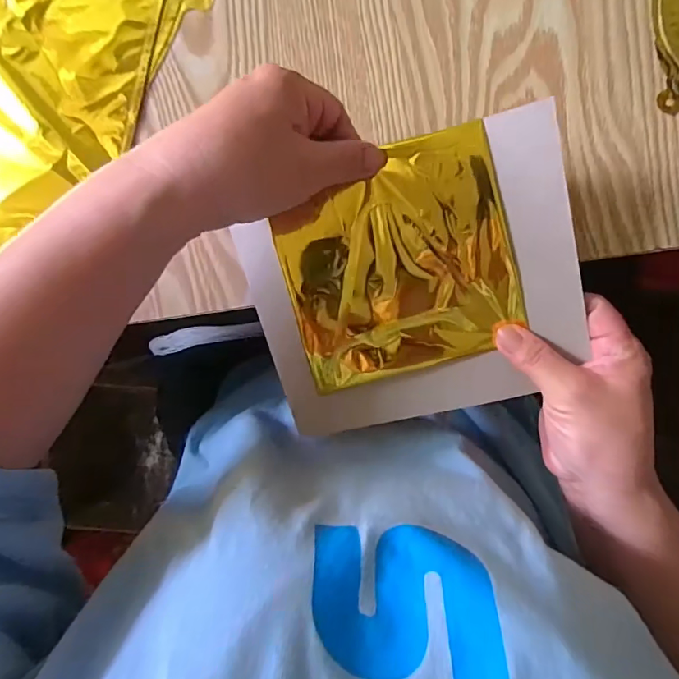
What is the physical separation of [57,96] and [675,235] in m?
0.401

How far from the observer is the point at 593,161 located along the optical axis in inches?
11.96

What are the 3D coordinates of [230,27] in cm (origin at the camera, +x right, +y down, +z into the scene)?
(-6.9, -19.8, 31.7)

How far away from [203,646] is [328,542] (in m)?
0.061

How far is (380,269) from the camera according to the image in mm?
294

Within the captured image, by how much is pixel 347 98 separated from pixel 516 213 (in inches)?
5.21

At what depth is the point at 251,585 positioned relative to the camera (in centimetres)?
19.5

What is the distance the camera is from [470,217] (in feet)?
0.910

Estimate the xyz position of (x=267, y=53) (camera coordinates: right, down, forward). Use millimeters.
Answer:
(-45, -182, 317)

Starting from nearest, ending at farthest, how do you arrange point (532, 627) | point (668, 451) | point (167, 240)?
point (532, 627) → point (167, 240) → point (668, 451)

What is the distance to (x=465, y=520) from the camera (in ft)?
0.788

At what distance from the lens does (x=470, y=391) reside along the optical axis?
1.017ft

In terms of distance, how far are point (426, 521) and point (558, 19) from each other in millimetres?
308

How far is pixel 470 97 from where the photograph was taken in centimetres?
30.8

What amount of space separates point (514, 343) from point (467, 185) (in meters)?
0.095

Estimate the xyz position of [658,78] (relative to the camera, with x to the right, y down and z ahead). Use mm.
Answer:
(200, -163, 298)

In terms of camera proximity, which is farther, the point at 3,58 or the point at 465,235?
the point at 3,58

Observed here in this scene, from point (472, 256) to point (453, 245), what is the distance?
1.3cm

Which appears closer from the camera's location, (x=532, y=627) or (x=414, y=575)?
(x=532, y=627)

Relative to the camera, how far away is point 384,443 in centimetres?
33.4

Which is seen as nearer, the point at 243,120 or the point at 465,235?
the point at 243,120

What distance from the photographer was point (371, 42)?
31.1 centimetres

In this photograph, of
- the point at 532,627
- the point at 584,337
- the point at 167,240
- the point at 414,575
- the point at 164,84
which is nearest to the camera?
the point at 532,627
